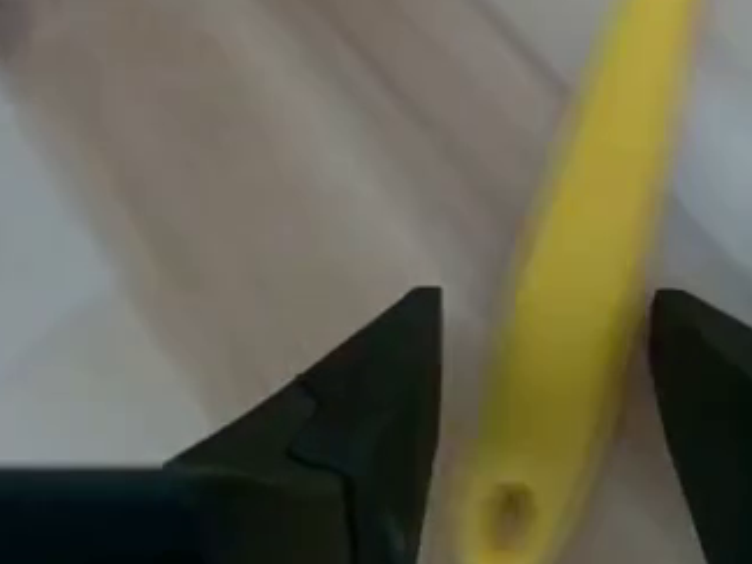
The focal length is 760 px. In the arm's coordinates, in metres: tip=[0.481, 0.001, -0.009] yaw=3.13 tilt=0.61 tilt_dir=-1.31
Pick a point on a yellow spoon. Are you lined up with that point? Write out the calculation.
Yellow spoon: at (567, 335)
Where the gripper would land if lowered straight down: (554, 320)
Gap right in the picture: about 0.002 m
Gap up in the picture: about -0.002 m
Picture right, in the arm's axes = (cos(yaw), sin(yaw)) = (cos(3.13), sin(3.13)) = (-1.000, 0.012)
Picture up, in the arm's axes = (-sin(yaw), cos(yaw)) = (-0.012, -1.000)
Move = gap right * picture right + gap up * picture up = 0.002 * (-1.000, 0.012) + (-0.002) * (-0.012, -1.000) = (-0.002, 0.002) m
Goal = tip + move = (0.481, 0.001) + (-0.002, 0.002) = (0.479, 0.003) m
Length of the move = sqrt((-0.002)^2 + 0.002^2) = 0.003 m
Lined up (within 0.02 m)? 0.003 < 0.02, so yes
